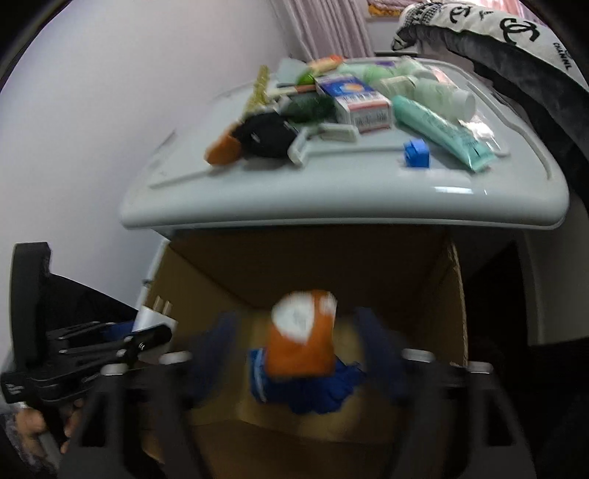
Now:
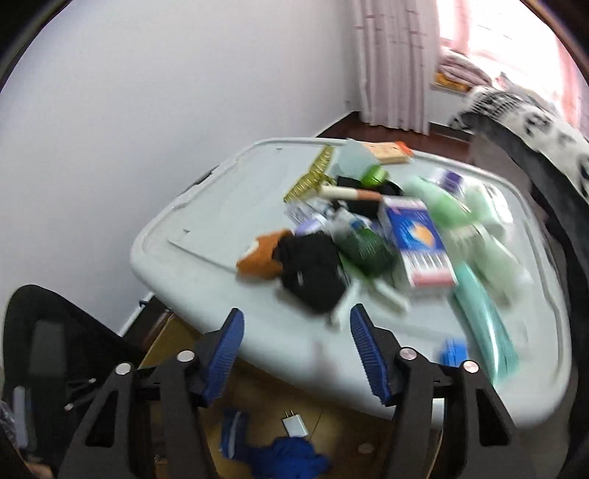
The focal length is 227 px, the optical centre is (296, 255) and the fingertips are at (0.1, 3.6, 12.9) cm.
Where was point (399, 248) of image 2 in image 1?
[333, 97]
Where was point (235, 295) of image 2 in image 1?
[210, 186]
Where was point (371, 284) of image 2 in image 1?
[318, 128]
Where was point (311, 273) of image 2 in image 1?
[264, 133]
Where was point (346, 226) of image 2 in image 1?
[286, 101]
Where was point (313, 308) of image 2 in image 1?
[274, 159]
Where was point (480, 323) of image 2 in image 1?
[430, 125]
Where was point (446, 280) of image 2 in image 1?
[380, 104]
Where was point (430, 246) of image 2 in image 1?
[362, 91]
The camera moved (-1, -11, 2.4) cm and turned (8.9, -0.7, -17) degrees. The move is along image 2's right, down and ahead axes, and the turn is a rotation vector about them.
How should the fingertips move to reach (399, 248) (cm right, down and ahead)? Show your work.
Match in image 1: (333, 97)
Lens distortion: too large to triangulate
Estimated depth ≈ 19.3 cm
Right of the camera ≈ 9.4 cm
Down from the camera ≈ -0.7 cm
Offset = (right, down, depth) − fingertips = (9.4, -0.7, 19.3) − (0.1, 3.6, 12.9) = (9.3, -4.3, 6.4) cm
Would the fingertips close on that exact spot? no
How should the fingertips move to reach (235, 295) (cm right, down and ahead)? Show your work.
Match in image 1: (210, 186)
Lens distortion: too large to triangulate
Estimated depth ≈ 22.7 cm
Right of the camera ≈ -6.4 cm
Down from the camera ≈ 4.2 cm
Offset = (right, down, depth) − fingertips = (-6.4, 4.2, 22.7) − (0.1, 3.6, 12.9) = (-6.5, 0.6, 9.8) cm
Would the fingertips close on that exact spot? no
